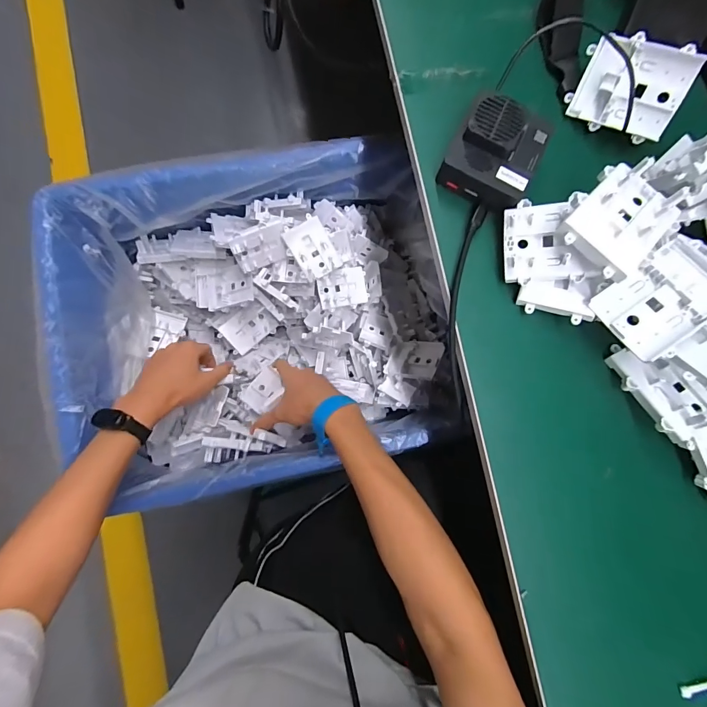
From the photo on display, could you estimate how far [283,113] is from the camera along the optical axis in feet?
3.345

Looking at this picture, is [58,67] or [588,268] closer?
[588,268]

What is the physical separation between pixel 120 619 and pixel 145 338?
0.788 m

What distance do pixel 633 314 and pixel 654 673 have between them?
11.47 inches

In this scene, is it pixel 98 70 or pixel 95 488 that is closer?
pixel 95 488

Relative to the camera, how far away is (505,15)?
0.345 metres

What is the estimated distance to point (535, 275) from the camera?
303 millimetres

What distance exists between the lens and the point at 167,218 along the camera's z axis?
1.717 feet

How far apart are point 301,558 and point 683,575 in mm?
417

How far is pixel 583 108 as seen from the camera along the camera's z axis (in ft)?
1.068

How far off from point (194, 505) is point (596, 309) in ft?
3.406

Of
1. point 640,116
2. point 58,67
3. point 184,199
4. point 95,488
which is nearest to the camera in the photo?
point 640,116

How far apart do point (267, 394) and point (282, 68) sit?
885mm

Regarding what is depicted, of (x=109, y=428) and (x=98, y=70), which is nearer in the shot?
(x=109, y=428)

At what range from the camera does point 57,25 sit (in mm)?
1045

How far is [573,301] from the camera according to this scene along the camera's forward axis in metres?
0.300

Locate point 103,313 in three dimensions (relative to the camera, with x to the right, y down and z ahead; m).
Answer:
(-0.340, -0.055, 0.541)

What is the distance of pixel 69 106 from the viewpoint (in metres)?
1.050

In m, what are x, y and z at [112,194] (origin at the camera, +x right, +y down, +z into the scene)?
(-0.302, -0.201, 0.493)

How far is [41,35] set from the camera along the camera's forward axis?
1.040 m

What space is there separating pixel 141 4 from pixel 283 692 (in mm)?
1574

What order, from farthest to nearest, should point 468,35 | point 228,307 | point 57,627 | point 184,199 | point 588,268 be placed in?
point 57,627
point 228,307
point 184,199
point 468,35
point 588,268

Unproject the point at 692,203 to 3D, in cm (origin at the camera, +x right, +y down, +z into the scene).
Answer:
(25.8, -11.4, 27.7)
